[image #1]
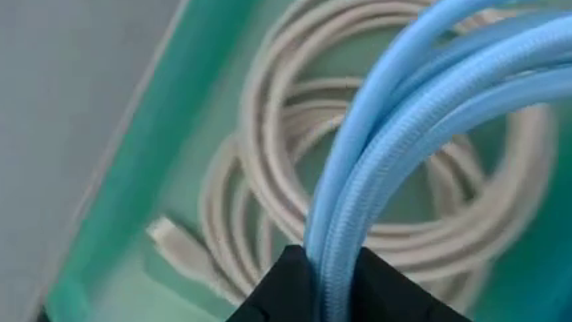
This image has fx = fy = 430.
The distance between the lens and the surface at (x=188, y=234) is 23.4 cm.
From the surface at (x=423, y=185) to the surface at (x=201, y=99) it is 12.6 cm.
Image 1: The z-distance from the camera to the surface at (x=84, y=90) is 117.3 cm.
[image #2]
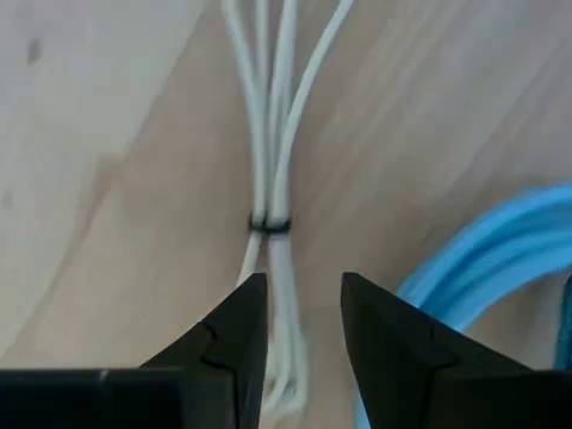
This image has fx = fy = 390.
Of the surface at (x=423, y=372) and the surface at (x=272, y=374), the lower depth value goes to the surface at (x=423, y=372).
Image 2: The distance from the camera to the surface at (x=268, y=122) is 11.9 cm.
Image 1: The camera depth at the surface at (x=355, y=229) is 8.7 cm.
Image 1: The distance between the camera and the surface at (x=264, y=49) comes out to 22.5 cm.
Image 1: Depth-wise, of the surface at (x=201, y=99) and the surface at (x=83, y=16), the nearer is the surface at (x=201, y=99).
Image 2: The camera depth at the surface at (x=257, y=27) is 11.2 cm.
